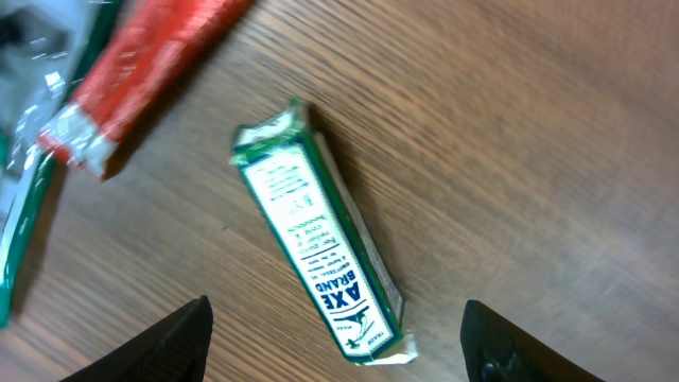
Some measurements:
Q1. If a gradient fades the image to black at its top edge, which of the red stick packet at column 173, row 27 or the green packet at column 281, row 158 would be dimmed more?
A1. The red stick packet

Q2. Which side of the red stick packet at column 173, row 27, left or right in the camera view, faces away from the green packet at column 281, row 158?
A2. Left

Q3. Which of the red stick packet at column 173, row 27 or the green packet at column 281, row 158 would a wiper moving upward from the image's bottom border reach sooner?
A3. The green packet

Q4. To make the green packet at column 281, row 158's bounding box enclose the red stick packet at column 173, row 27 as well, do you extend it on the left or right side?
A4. Left

